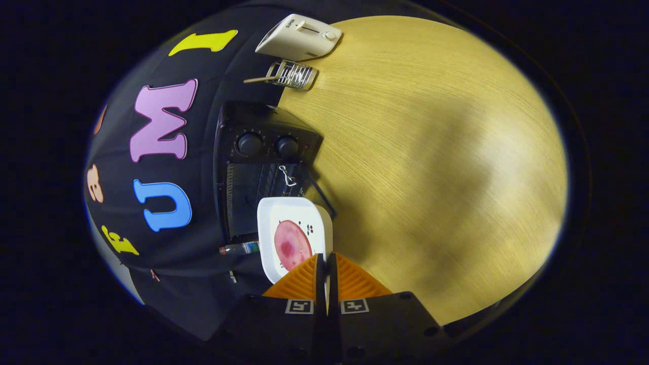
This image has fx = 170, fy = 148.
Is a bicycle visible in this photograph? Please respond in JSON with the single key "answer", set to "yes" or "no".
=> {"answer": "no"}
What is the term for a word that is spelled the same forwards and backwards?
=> Such a word is called a palindrome.
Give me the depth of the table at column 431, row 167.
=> In this image, the depth of the table at column 431, row 167 is roughly 17.9 cm.
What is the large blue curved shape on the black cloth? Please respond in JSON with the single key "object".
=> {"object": "letter U"}
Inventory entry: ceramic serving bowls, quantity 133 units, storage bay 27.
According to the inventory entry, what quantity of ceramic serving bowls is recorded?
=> The recorded quantity is 133 units.
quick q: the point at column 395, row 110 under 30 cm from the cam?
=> Yes.
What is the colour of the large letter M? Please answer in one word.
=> Purple
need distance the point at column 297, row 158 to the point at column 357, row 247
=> distance from the point at column 297, row 158 to the point at column 357, row 247 is roughly 22.9 cm
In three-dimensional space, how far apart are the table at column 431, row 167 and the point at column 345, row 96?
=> From the table at column 431, row 167 to the point at column 345, row 96 it is 20.8 cm.
